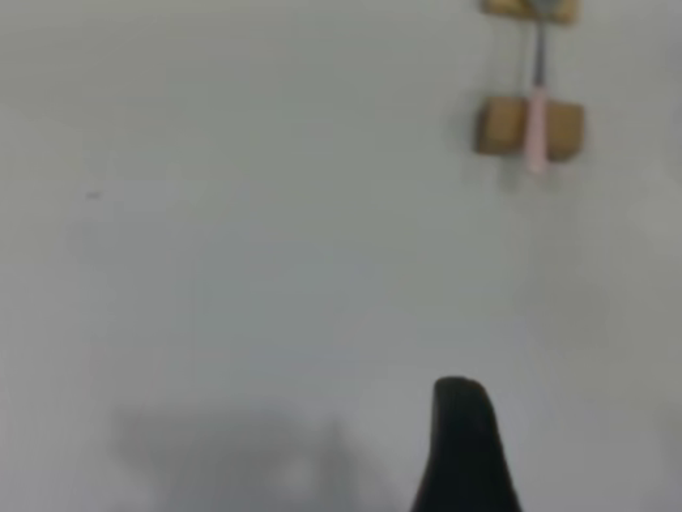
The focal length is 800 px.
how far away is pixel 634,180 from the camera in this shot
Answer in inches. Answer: around 20.7in
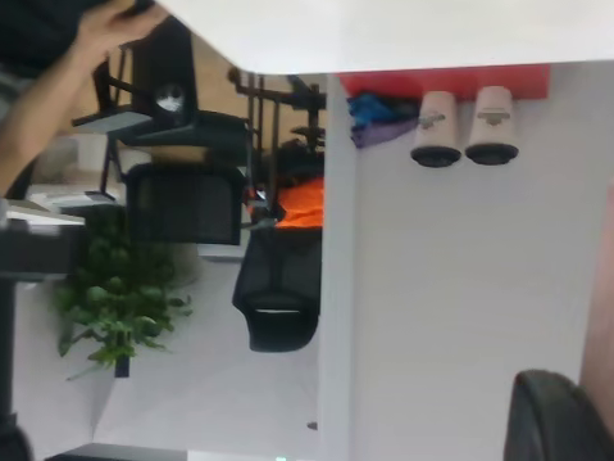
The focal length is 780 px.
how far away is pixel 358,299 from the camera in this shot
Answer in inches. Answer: around 64.3in
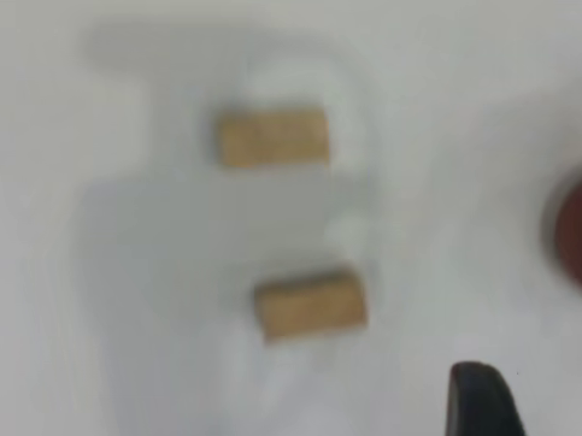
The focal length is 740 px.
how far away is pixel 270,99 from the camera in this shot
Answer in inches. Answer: around 16.5in
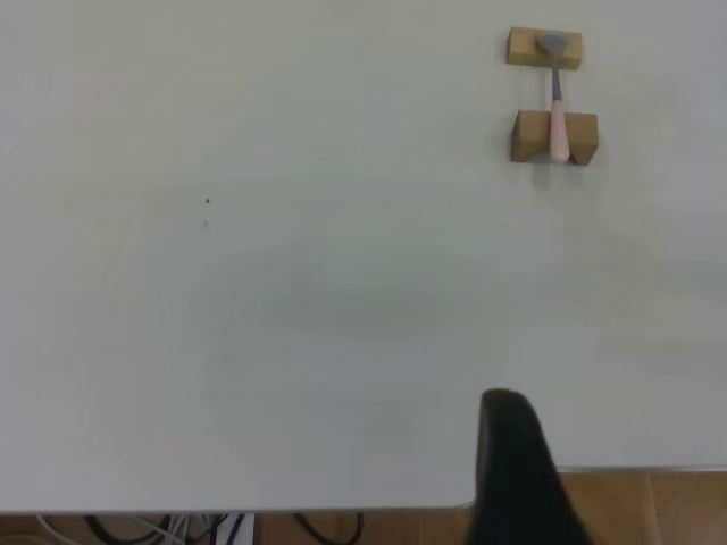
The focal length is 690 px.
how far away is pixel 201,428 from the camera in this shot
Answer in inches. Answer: around 18.4in
